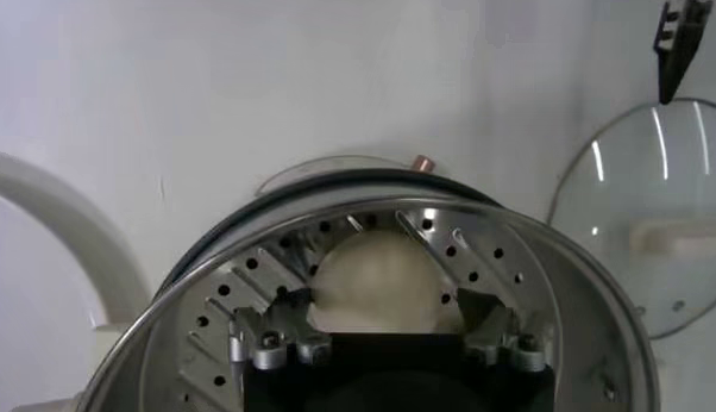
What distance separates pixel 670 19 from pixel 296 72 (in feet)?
0.886

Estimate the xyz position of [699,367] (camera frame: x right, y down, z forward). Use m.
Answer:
(0.447, 0.211, 0.496)

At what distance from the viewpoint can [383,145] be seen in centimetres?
36.9

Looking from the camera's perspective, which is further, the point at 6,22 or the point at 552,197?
the point at 552,197

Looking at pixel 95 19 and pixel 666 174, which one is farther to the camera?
pixel 666 174

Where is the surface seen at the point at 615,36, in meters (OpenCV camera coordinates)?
(0.261, -0.171, 0.384)

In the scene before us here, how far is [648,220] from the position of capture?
404mm

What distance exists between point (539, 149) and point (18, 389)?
54.8cm

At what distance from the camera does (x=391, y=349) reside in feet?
0.497

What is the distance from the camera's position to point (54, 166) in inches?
13.00

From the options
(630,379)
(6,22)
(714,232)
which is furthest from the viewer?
(714,232)

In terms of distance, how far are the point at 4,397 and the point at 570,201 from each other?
22.87 inches

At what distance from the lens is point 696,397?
0.508 metres

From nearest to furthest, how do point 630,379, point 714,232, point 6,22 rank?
point 630,379
point 6,22
point 714,232

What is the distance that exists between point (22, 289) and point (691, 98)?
68.3 cm

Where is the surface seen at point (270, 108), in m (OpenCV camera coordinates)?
(-0.078, -0.086, 0.347)

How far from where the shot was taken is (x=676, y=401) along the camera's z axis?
0.505 m

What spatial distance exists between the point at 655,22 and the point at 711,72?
91 millimetres

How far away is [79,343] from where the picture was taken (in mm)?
356

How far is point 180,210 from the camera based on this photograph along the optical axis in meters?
0.354

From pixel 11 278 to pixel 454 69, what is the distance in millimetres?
434

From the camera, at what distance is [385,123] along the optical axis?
366mm
